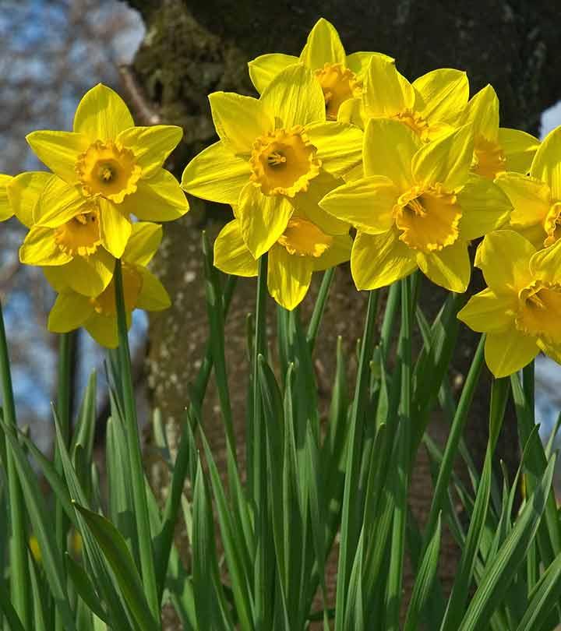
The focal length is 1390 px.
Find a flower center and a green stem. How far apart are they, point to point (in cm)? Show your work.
Flower center: pixel (284, 162), depth ≈ 74.3 cm
Green stem: pixel (259, 454), depth ≈ 78.7 cm
Gap in the image plane ≈ 16.1 cm
Depth gap = 78.7 - 74.3 = 4.4 cm
Total distance = sqrt(gap in the image plane^2 + depth gap^2) = sqrt(16.1^2 + 4.4^2) = 16.7 cm
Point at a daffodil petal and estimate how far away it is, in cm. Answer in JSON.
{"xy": [364, 203], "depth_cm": 71.9}
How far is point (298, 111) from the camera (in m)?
0.754
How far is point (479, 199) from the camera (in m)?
0.728
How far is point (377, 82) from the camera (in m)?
0.751
